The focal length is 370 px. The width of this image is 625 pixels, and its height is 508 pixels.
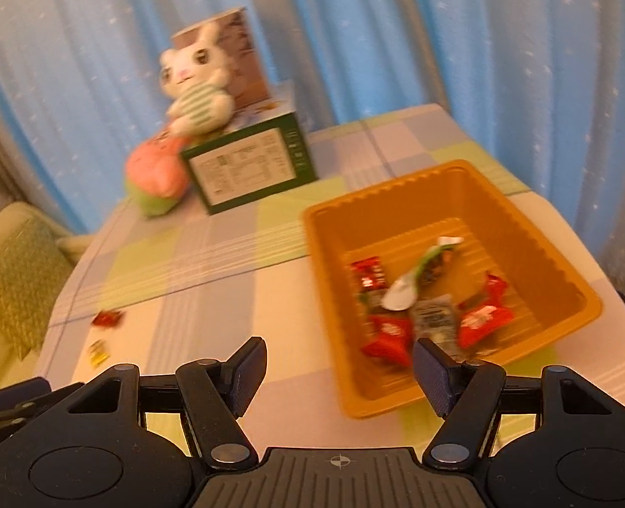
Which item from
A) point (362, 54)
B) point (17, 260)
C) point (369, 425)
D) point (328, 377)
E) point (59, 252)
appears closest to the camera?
point (369, 425)

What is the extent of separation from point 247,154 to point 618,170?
965 millimetres

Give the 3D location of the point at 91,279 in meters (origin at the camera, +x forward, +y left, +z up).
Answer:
(0.620, 0.416, -0.047)

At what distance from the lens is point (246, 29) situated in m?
0.579

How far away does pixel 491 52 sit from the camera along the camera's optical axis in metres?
0.694

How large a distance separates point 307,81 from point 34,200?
1317 mm

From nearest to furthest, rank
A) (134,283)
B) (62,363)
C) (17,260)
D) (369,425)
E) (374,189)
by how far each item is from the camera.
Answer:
(369,425) < (374,189) < (62,363) < (134,283) < (17,260)

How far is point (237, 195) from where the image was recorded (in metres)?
0.624

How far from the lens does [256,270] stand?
494 millimetres

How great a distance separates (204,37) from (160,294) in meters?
0.428

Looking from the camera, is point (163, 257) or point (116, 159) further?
point (116, 159)

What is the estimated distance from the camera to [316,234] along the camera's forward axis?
1.360 feet

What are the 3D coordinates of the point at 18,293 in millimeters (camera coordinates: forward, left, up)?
(1016, 1037, -136)

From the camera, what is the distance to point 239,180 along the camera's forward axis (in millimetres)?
606

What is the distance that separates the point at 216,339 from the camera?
42.4cm

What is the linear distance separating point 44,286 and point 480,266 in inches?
54.15

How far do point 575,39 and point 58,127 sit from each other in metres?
1.582

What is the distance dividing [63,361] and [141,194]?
1.127ft

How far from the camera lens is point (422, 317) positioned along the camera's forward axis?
0.330 metres

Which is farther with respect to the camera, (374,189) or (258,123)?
(258,123)

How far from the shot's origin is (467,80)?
0.748 metres

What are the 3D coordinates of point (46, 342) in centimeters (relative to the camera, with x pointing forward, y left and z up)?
(52.5, 46.8, -15.2)

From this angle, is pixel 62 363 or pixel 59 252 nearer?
pixel 62 363
